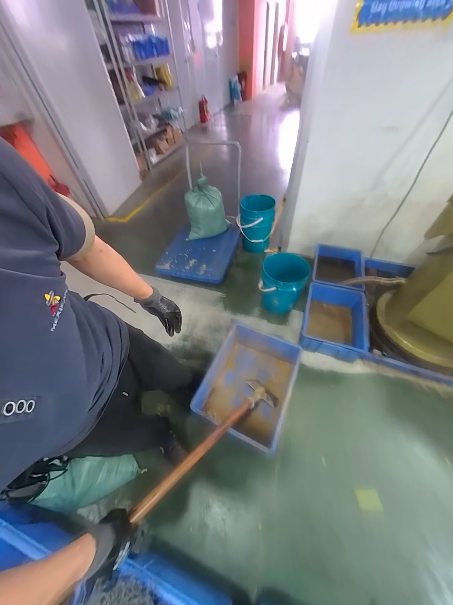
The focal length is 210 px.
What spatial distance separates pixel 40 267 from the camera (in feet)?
0.708

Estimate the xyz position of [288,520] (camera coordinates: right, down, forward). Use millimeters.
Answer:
(263, 932, 898)

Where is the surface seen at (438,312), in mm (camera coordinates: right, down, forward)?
(879, 41, 869)

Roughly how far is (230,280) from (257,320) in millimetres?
482

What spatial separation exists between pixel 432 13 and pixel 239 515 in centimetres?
240.0

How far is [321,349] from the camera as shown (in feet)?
4.276

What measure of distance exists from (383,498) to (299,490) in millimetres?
366

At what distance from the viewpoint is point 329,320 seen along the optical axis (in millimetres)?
1635

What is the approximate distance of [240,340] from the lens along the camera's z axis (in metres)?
1.353

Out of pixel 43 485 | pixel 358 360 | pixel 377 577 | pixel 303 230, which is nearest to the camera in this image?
pixel 43 485

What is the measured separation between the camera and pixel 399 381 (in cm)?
118.7

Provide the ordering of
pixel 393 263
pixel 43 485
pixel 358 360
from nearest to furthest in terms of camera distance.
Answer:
1. pixel 43 485
2. pixel 358 360
3. pixel 393 263

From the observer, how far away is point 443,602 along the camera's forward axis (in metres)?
0.748

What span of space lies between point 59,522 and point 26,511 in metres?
0.137

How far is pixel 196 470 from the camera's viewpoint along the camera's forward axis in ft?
3.246

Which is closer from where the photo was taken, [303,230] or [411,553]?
[411,553]

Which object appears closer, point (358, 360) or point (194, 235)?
point (358, 360)

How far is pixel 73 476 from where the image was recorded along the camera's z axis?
0.832 metres

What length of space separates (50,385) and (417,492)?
59.27 inches

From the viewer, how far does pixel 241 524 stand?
2.971 ft

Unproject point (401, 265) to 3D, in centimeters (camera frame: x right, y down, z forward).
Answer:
(127.7, -26.7, 152.9)

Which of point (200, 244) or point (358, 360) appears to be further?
point (200, 244)

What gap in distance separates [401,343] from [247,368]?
0.877 meters
